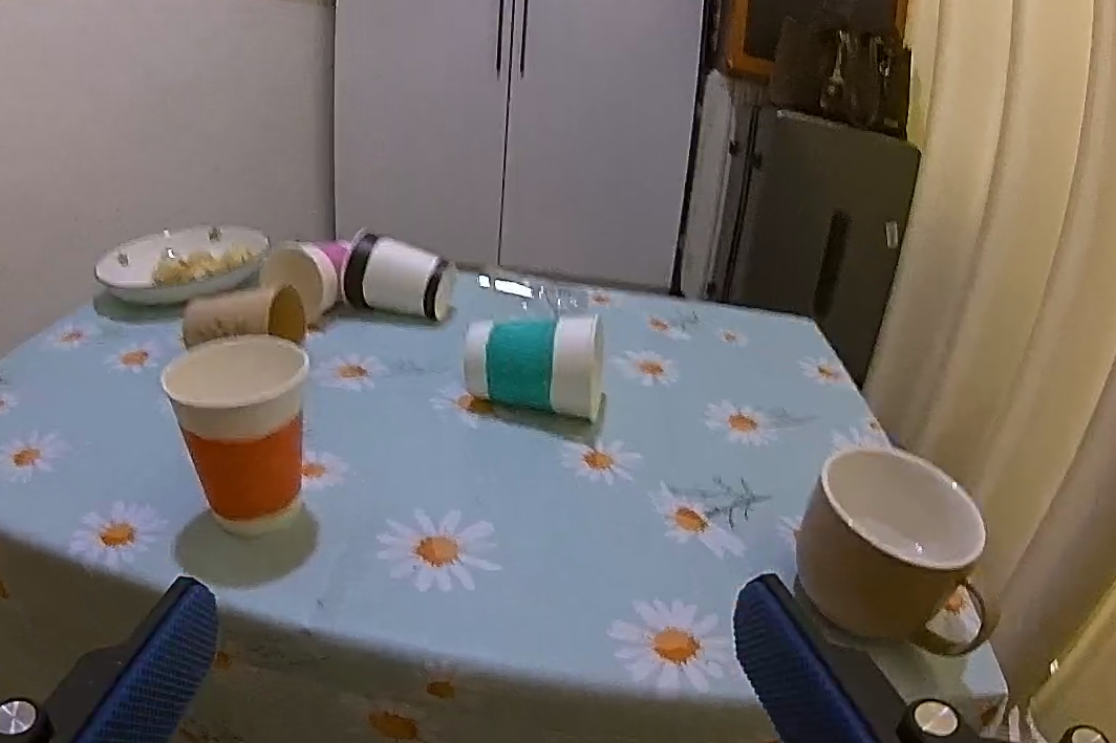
(1) Imagine showing someone this image flipped left-to-right; which object would they see farther left, the tan mug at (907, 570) or the teal-banded cup at (540, 362)?
Solution: the tan mug
(2) If a tape measure were stretched from the brown paper cup at (255, 310) to the tan mug, which way would it unroll in the image, left or right?
Solution: right
(3) Trimming one side off the image so that the brown paper cup at (255, 310) stays in, which side goes, the right or left?
Solution: right
(4) If a portrait-mode effect kept the foreground crisp and blurred the background, which of the tan mug or the teal-banded cup at (540, 362) would end up blurrier?
Solution: the teal-banded cup
(5) With pixel rows counted downward from the top edge, which has the larger row number, the tan mug or the brown paper cup at (255, 310)?
Solution: the tan mug
